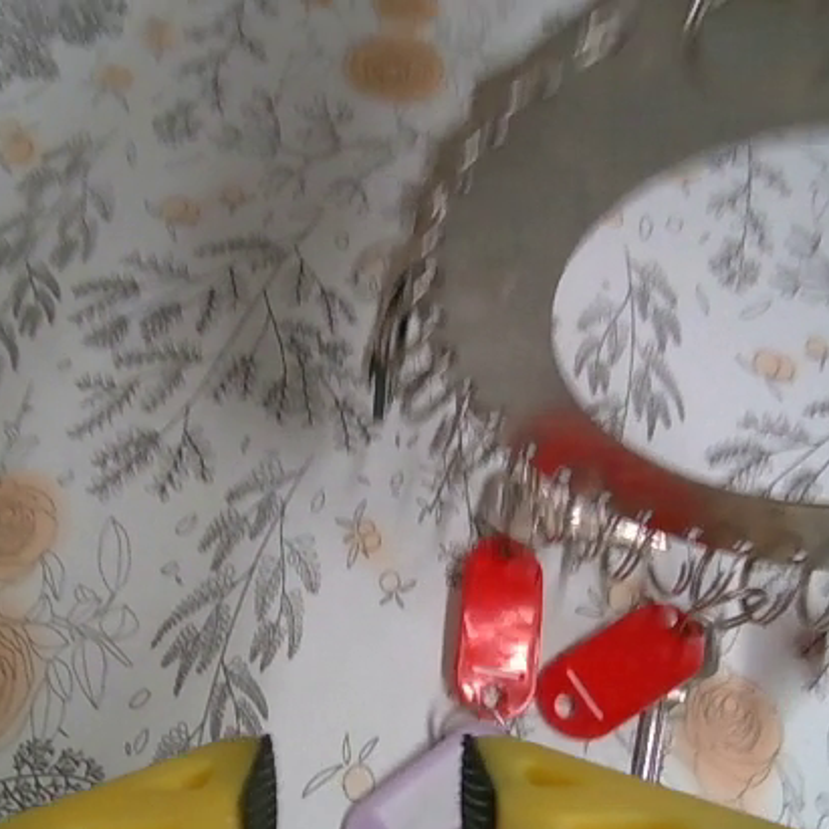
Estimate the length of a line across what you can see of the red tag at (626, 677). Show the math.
Actual size ≈ 2.2 cm
Opposite edges: (597, 633), (646, 707)
Size in the image = √((646 − 597)² + (707 − 633)²) = 89 px
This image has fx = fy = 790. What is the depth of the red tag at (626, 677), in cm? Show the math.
Distance = focal length × actual size / size in the image = 790 × 2.2 / 89 = 19.5 cm
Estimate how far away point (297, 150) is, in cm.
27.9
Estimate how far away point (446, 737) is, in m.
0.198
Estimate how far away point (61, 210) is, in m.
0.260
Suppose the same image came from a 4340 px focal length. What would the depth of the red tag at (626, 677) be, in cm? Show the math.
Distance = focal length × actual size / size in the image = 4340 × 2.2 / 89 = 107.3 cm
